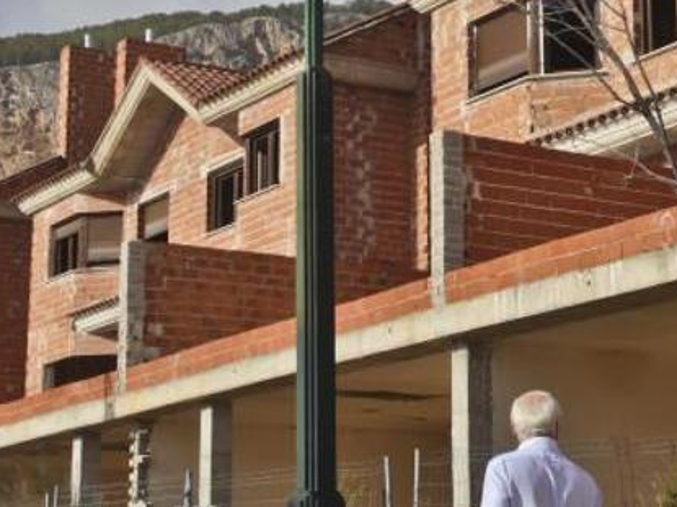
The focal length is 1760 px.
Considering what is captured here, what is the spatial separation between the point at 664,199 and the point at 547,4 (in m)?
6.55

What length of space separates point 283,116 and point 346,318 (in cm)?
1047

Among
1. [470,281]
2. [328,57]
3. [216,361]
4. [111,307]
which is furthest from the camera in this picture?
[111,307]

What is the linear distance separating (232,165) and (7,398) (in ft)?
27.5

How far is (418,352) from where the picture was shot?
51.5ft

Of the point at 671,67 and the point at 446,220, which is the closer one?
the point at 446,220

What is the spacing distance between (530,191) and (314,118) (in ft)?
19.3

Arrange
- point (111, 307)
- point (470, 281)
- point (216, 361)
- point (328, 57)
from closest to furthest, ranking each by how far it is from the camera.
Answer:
point (470, 281) → point (216, 361) → point (328, 57) → point (111, 307)

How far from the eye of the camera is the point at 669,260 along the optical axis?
493 inches

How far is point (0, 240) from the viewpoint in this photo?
36.5m

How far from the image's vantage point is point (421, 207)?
987 inches

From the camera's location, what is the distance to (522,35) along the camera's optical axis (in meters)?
23.3

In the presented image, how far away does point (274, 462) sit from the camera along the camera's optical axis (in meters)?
21.5

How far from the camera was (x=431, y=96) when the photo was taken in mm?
25184

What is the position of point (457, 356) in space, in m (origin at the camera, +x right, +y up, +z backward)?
(1.00, -0.87, -14.86)

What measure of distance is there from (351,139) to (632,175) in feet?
34.1

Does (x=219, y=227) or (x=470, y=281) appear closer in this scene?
(x=470, y=281)

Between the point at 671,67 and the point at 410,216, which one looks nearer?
the point at 671,67

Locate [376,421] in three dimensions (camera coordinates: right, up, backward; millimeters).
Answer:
(446, -1992, -20918)

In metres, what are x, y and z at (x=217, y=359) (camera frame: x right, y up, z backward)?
(-1.23, -1.09, -18.34)

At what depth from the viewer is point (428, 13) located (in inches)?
1001

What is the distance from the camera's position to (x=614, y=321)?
14.5m

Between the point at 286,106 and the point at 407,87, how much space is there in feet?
6.21
